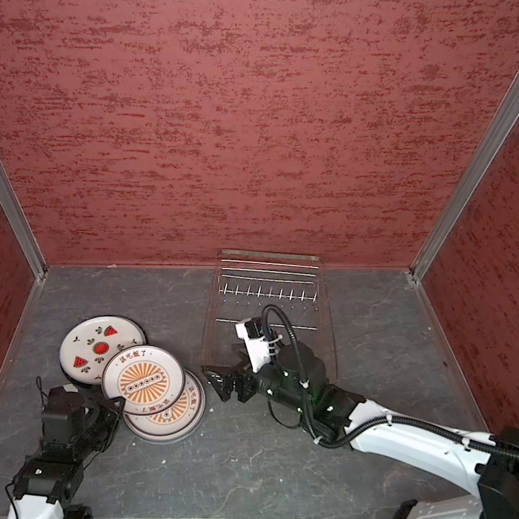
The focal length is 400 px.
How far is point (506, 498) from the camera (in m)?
0.421
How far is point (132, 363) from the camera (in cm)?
90.4
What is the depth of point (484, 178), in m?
1.008
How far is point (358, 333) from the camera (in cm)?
110.2
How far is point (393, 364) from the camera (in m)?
1.038
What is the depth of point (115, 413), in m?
0.724
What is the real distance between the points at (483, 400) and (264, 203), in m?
0.752
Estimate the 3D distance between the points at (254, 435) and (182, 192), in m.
0.646
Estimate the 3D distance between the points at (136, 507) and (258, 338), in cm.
44.0
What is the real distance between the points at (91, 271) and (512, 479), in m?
1.109
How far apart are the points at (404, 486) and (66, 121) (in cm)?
110.5
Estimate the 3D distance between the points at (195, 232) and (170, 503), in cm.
71.6
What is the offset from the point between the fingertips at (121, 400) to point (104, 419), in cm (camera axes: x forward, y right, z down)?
-10.2, -0.8, 1.0
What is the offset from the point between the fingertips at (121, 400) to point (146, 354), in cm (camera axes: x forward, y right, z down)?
8.4, 3.9, -8.7
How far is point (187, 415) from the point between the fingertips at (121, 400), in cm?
15.9
